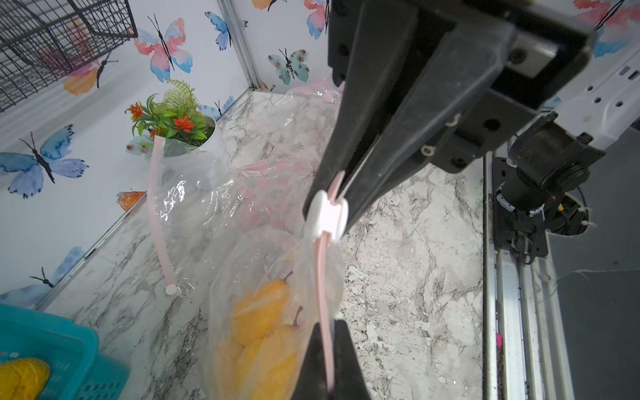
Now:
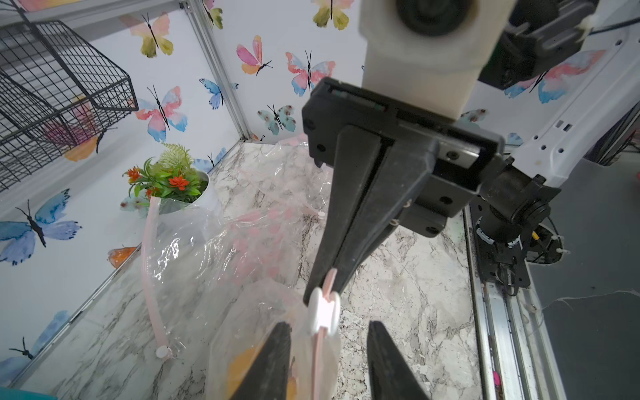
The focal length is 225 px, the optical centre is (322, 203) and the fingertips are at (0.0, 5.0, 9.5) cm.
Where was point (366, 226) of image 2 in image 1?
[402, 134]
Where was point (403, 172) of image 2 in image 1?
[462, 66]
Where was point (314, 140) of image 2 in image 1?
[337, 37]
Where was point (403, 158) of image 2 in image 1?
[466, 47]
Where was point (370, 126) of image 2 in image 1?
[423, 3]
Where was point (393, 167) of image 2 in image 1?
[450, 59]
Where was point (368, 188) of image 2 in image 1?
[410, 86]
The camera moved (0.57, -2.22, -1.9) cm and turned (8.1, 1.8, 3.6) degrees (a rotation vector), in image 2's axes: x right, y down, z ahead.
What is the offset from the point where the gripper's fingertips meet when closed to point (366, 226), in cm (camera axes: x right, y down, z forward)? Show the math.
In image 1: (402, 134)
Lens distortion: small, but non-square pixels can throw off triangulation
Depth by eye: about 9.2 cm
Right of the camera = (x - centre x) * depth / focal length = (366 - 322) * 9.2 / 225 = 1.8 cm
Down from the camera = (y - centre y) * depth / focal length = (226 - 203) * 9.2 / 225 = 0.9 cm
Offset = (right, down, depth) - fingertips = (1.8, 0.9, 9.2) - (0.0, 5.0, 9.5) = (1.8, -4.1, -0.3) cm
Would closing now pinch that exact spot? no
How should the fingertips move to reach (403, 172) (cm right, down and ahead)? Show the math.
In image 1: (462, 66)
Lens distortion: small
With the camera's turn undone = (462, 66) rotated by (-8.1, -1.8, -3.6) degrees = (436, 101)
Parallax in y = 101 - 172 = -71 px
Pixels from centre = 101 - 203 = -102 px
Depth = (focal length * move down - pixels from centre * move ahead) / parallax = (225 * (-2.22) - (-102) * (-1.9)) / (-71) = (-499.5 - 193.8) / (-71) = -693.3 / (-71) = 9.8 cm
Right of the camera = (x - centre x) * depth / focal length = (403 - 322) * 9.8 / 225 = 3.5 cm
Down from the camera = (y - centre y) * depth / focal length = (172 - 203) * 9.8 / 225 = -1.4 cm
Offset = (right, down, depth) - fingertips = (3.5, -1.4, 9.8) - (0.0, 5.0, 9.5) = (3.5, -6.4, 0.3) cm
Would closing now pinch that exact spot? no
